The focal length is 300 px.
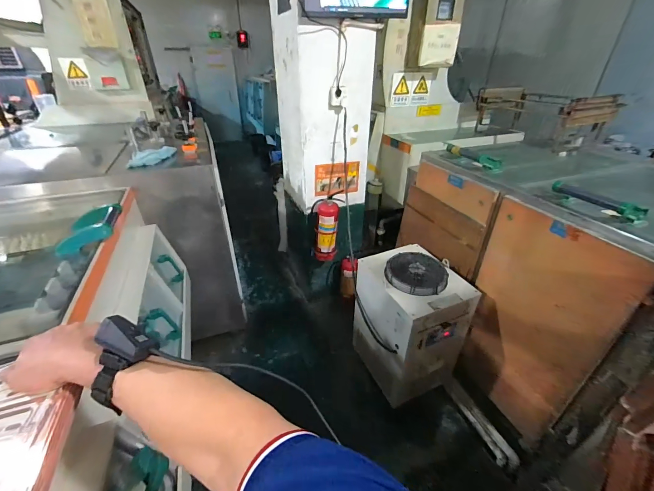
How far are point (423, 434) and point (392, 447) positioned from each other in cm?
22.8

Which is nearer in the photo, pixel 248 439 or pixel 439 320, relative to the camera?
pixel 248 439

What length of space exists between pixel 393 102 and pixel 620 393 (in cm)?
197.8

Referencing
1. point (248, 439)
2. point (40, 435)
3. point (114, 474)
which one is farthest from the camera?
point (114, 474)

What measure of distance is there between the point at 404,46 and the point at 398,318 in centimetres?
165.0

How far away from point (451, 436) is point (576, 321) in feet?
2.895

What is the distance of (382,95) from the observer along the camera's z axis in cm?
200.5

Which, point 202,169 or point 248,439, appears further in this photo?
point 202,169

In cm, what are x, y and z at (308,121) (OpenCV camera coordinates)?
(-10.4, -68.3, 164.1)

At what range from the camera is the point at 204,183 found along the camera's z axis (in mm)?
1483

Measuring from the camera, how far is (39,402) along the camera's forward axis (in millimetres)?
371

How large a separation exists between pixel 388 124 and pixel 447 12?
0.678 metres

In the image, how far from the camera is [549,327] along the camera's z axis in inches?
50.58

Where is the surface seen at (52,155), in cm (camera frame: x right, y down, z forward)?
(-198.3, -64.8, 214.8)

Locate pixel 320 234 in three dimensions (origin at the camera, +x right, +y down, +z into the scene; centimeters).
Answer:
(-3.9, -6.7, 187.8)

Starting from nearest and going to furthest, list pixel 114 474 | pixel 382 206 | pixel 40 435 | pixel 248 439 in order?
pixel 248 439, pixel 40 435, pixel 114 474, pixel 382 206

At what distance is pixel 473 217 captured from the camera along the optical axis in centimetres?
139.8

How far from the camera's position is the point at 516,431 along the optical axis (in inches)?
58.14

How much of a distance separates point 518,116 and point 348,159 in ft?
4.811

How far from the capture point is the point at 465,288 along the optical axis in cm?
135.1

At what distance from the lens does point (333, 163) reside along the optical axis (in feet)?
5.970

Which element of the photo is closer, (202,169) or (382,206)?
(202,169)

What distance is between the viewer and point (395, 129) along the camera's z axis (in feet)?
7.053
